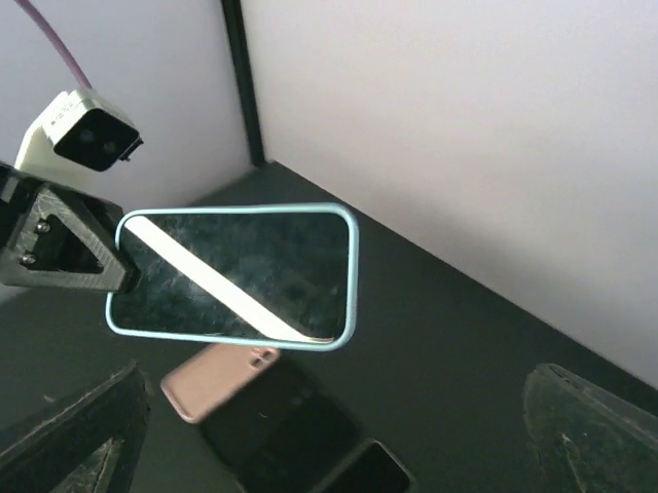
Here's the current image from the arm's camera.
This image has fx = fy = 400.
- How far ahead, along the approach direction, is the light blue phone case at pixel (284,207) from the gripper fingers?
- 13.5 cm forward.
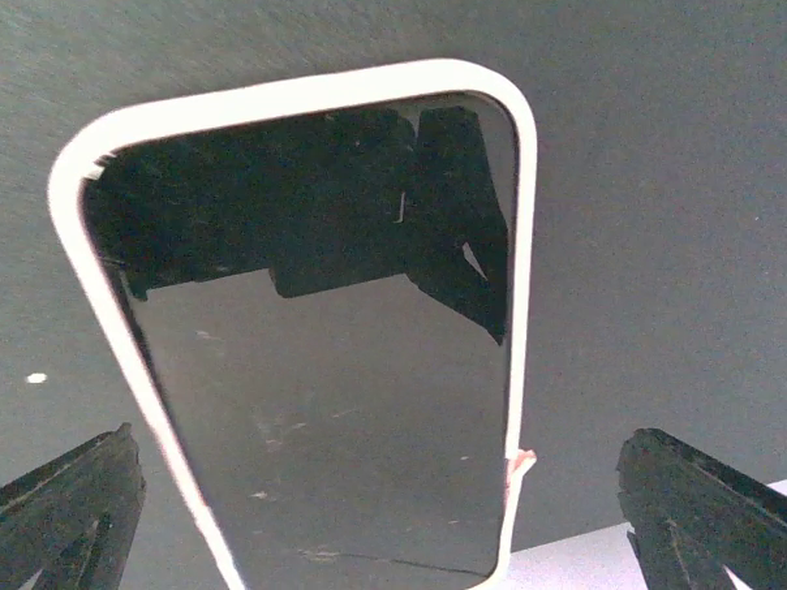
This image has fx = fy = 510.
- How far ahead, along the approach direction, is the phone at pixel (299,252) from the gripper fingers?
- 1.9 cm forward.
